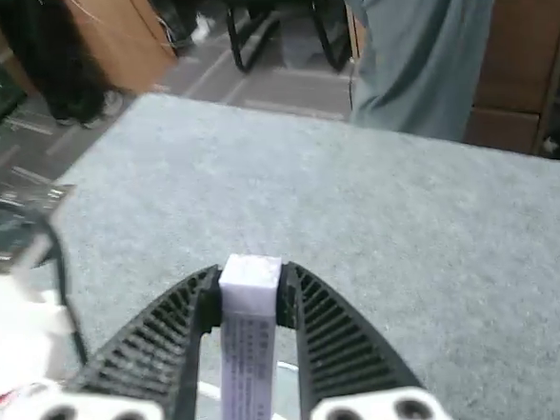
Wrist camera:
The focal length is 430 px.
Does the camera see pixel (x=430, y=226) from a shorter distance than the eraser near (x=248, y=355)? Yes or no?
No
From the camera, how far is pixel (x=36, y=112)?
196.1 centimeters
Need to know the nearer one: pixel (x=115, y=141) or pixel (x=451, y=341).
Pixel (x=451, y=341)
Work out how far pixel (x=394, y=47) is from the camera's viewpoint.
69.4 centimeters
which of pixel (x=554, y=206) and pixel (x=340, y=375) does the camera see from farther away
Pixel (x=554, y=206)
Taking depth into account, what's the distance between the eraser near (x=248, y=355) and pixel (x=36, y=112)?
219.6 centimeters
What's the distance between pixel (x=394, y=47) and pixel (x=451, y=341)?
49.4 centimeters
